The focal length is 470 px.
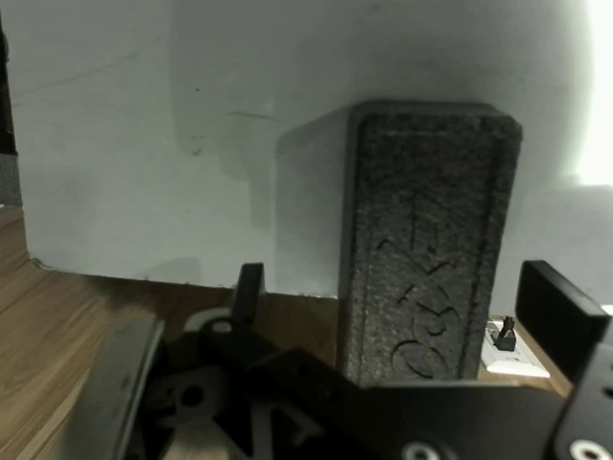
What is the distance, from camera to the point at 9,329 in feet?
2.02

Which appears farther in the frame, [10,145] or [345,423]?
[10,145]

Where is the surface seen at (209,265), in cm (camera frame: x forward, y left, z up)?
(18.9, 3.9, -1.4)

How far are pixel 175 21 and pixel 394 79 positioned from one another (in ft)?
0.26

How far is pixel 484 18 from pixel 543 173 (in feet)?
0.19

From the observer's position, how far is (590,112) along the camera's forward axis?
16.0cm

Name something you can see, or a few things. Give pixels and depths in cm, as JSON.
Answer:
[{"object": "table", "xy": [125, 186], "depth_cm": 18.4}, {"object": "eraser", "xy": [432, 242], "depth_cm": 14.9}]

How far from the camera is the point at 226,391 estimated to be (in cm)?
11.6

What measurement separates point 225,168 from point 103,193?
0.167 feet

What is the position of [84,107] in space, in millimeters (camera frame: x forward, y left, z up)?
(176, 83, 46)

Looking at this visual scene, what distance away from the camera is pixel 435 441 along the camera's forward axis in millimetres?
73

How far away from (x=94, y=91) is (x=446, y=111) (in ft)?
0.41

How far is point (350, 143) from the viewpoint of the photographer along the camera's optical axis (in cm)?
15.5

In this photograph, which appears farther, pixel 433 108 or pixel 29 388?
pixel 29 388

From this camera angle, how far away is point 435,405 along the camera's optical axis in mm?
90

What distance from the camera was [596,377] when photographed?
0.09 metres

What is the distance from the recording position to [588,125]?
161mm
